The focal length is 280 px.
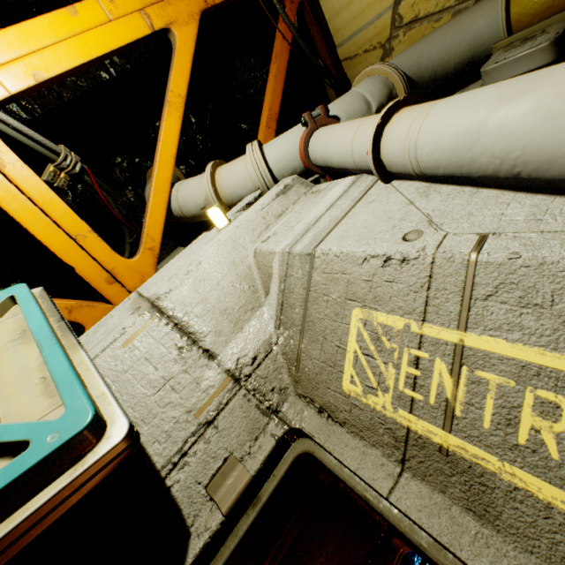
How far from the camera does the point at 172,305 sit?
73.5 inches

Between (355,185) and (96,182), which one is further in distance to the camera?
(96,182)

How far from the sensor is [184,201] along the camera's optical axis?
316 centimetres

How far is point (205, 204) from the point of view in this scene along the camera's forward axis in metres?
3.05

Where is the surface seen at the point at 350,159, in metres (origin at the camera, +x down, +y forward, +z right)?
(-0.83, 1.91, 0.46)

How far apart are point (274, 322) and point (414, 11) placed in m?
4.48

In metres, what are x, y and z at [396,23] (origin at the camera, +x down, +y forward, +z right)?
(-3.47, 3.79, 1.53)

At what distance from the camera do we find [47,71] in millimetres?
2537

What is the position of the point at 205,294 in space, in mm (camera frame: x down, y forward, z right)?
(80, 1902, -520)

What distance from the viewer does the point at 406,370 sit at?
1060mm

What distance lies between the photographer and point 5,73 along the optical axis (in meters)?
2.39

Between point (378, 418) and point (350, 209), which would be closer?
point (378, 418)

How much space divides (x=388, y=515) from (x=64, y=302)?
124 inches

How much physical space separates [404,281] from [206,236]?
187cm

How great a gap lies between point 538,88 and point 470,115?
0.69 feet

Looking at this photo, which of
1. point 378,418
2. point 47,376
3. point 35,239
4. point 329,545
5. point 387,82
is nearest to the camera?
point 378,418

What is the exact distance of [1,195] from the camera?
2.45m

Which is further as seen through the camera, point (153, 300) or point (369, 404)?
point (153, 300)

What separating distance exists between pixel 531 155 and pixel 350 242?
0.70m

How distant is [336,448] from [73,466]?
102cm

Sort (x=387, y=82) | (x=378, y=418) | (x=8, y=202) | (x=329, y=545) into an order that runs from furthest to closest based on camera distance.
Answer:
(x=387, y=82), (x=8, y=202), (x=329, y=545), (x=378, y=418)

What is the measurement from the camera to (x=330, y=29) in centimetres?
435

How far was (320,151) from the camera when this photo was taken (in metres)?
2.34
